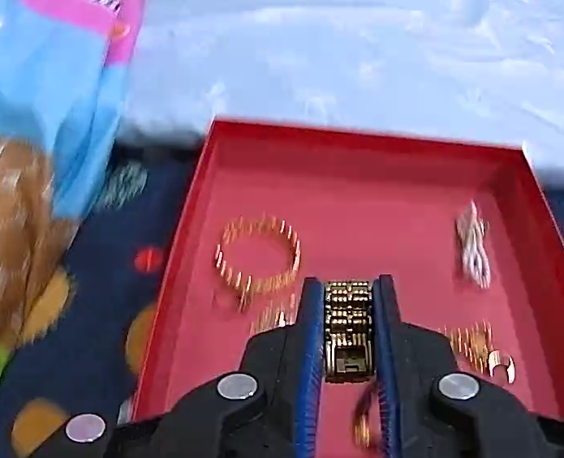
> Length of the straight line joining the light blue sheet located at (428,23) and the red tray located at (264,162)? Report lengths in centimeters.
30.4 centimeters.
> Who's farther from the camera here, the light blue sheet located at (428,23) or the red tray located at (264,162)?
The light blue sheet.
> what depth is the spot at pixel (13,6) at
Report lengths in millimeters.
352 millimeters.
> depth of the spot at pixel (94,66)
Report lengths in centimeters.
36.9 centimeters.
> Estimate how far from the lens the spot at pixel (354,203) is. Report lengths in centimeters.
36.8 centimeters.
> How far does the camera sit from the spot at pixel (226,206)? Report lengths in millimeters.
359 millimeters.
